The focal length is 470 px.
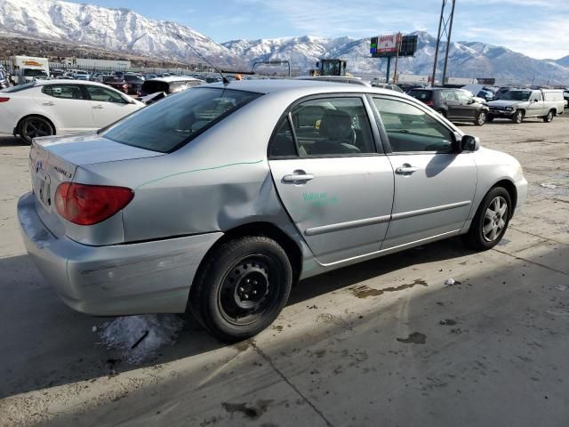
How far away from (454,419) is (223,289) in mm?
1426

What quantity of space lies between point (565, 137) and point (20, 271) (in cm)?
1794

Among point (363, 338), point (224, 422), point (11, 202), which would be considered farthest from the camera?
point (11, 202)

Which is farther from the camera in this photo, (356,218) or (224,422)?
(356,218)

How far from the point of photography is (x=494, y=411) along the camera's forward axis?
242 centimetres

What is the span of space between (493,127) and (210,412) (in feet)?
66.7

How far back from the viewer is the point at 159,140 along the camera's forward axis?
114 inches

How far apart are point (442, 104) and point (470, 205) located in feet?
53.8

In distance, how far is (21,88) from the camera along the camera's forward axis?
9.74 metres

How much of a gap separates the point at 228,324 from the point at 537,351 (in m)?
1.96

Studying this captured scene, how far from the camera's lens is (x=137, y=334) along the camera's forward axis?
9.83 ft

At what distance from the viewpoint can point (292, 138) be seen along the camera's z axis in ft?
9.90

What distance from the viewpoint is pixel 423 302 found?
357cm

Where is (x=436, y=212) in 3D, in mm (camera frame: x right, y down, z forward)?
(1268, -11, 3869)

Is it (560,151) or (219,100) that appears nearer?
(219,100)

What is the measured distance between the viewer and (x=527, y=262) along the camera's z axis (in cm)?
444

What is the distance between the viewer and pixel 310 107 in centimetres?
322

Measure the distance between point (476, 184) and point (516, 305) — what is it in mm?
1139

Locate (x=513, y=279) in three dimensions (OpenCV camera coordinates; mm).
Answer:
(1989, 575, 4043)

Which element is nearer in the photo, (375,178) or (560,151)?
(375,178)

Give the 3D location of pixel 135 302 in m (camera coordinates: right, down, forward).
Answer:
(-0.80, 0.47, 2.50)

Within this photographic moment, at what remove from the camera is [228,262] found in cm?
269

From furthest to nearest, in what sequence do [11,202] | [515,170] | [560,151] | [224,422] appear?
[560,151] → [11,202] → [515,170] → [224,422]
